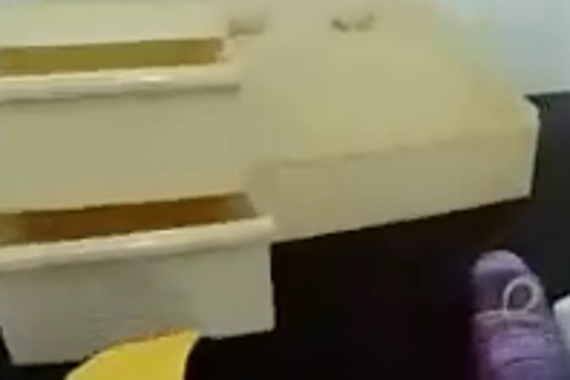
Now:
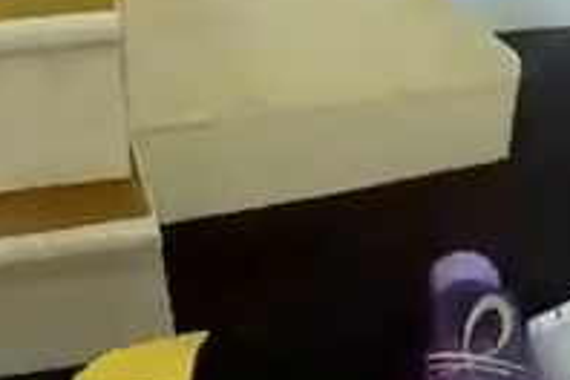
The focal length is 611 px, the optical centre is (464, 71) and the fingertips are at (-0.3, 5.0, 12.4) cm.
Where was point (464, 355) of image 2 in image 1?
[503, 311]
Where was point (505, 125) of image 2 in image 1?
[527, 168]
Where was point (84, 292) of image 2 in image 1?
[204, 280]
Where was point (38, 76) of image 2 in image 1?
[170, 109]
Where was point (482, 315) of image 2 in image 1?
[515, 287]
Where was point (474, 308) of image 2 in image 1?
[510, 283]
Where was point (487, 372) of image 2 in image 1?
[522, 321]
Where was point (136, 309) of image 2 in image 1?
[249, 293]
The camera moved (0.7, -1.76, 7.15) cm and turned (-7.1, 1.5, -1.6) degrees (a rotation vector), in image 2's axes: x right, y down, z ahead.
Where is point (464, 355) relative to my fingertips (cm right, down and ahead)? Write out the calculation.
In image 1: (503, 311)
Lens distortion: noticeable, but triangulation still works here
Without the rotation = (503, 311) rotated by (7.1, -1.5, 1.6) degrees = (480, 228)
Parallax in y = 228 - 355 = -127 px
Pixels from centre = 228 - 71 = 157 px
Depth = (focal length × move down - pixels from centre × move ahead) / parallax = (611 × (-1.76) - 157 × 7.15) / (-127) = (-1075.36 - 1122.55) / (-127) = -2197.91 / (-127) = 17.3 cm
Right of the camera ≈ 0.0 cm
Down from the camera ≈ 8.7 cm
Offset = (right, down, depth) - fingertips = (0.0, 8.7, 17.3) - (-0.3, 5.0, 12.4) = (0.3, 3.7, 4.9) cm
Between the fingers? no
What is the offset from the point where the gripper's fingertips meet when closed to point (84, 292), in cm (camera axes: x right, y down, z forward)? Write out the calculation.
In image 1: (204, 280)
Lens distortion: too large to triangulate
Depth ≈ 15.9 cm
Right of the camera ≈ -12.2 cm
Down from the camera ≈ 7.1 cm
Offset = (right, down, depth) - fingertips = (-12.2, 7.1, 15.9) - (-0.3, 5.0, 12.4) = (-11.9, 2.1, 3.5) cm
Between the fingers? no
